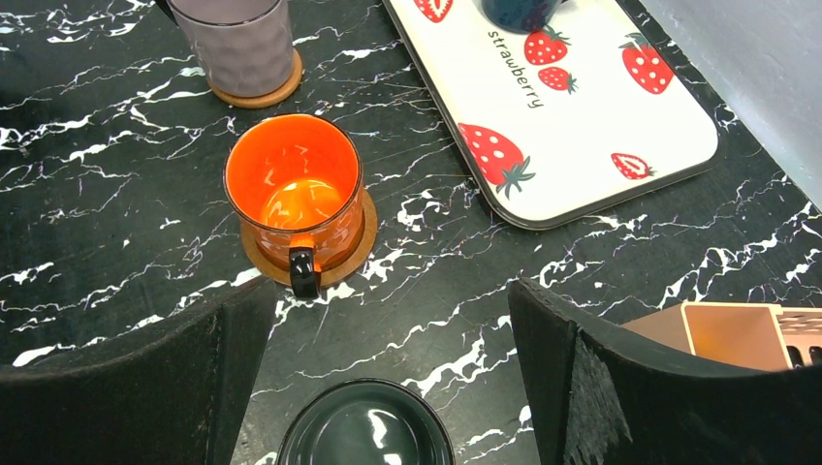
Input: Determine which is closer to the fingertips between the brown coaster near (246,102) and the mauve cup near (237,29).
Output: the mauve cup
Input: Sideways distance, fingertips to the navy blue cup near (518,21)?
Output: right 12.8 cm
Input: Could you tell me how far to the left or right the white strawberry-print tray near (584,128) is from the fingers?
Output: right 18.4 cm
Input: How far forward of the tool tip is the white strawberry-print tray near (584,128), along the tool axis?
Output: 26.8 cm
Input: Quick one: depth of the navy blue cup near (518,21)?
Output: 45.3 cm
